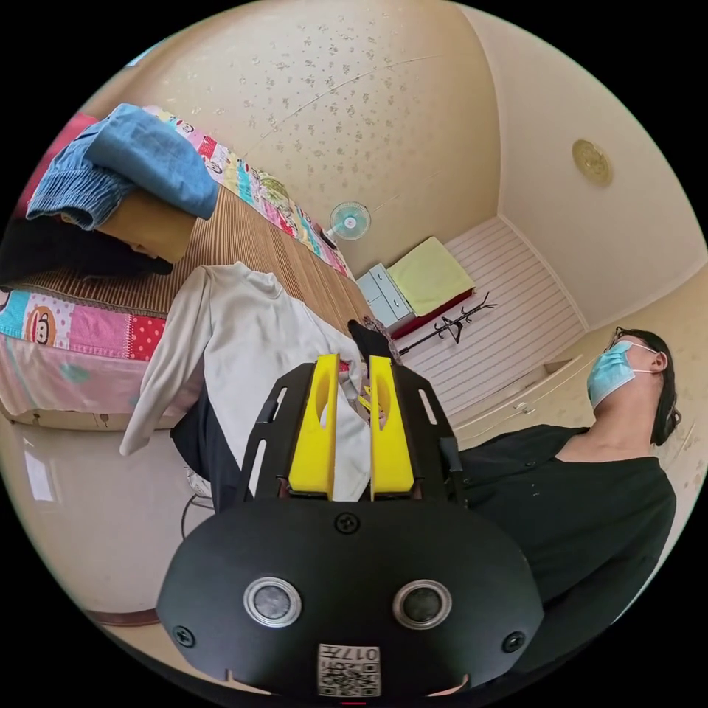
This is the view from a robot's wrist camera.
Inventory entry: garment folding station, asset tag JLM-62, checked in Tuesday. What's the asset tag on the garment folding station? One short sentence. The asset tag is JLM-62.
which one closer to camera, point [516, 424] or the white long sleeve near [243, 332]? the white long sleeve near [243, 332]
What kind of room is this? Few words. A bedroom
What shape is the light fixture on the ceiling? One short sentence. It's round.
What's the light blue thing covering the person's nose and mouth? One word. Mask
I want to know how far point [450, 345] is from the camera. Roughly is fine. 110 in
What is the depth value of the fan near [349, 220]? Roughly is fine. 68 in
